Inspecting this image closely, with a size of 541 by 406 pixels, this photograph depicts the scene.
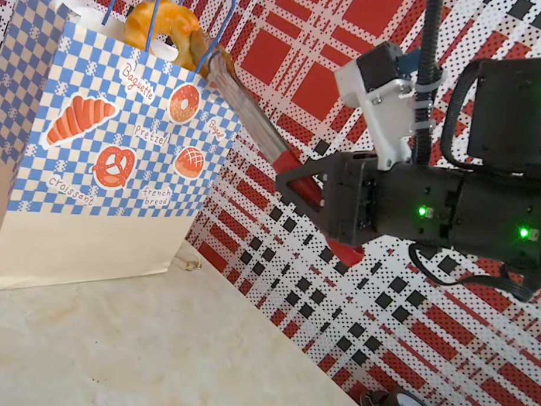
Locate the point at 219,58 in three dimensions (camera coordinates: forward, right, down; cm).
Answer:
(43.1, -5.9, -14.7)

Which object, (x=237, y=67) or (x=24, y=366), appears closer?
(x=24, y=366)

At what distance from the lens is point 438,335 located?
2.273 feet

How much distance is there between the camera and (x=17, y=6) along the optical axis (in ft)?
1.165

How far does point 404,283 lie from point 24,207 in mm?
578

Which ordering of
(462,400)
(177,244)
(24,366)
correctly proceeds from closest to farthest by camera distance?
(24,366), (177,244), (462,400)

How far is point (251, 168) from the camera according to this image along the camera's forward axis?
2.462ft

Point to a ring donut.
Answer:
(160,30)

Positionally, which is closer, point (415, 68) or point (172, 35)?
point (415, 68)

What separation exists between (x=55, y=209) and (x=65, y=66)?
0.471 ft

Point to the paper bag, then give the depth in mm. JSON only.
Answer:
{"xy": [89, 167], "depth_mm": 379}

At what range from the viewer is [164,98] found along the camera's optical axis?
15.81 inches

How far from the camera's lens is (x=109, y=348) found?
41.5cm

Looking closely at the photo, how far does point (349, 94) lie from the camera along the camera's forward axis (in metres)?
0.352

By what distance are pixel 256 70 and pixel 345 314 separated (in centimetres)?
43.0

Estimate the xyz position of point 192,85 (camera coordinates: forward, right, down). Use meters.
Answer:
(0.420, -0.086, -0.118)

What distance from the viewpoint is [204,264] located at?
2.299 ft

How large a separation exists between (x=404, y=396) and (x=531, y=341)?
0.605 ft

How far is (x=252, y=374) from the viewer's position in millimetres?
546
